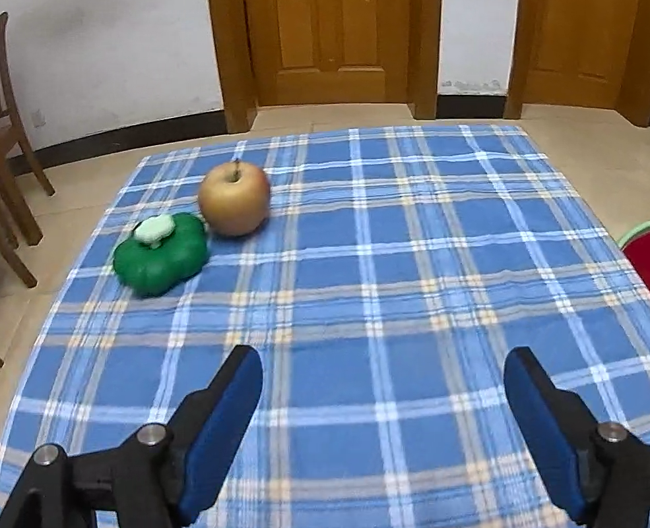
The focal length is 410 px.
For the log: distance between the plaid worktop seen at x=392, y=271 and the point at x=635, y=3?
2392 mm

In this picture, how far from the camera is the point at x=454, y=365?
254 mm

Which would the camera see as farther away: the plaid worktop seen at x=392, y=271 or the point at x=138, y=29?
The point at x=138, y=29

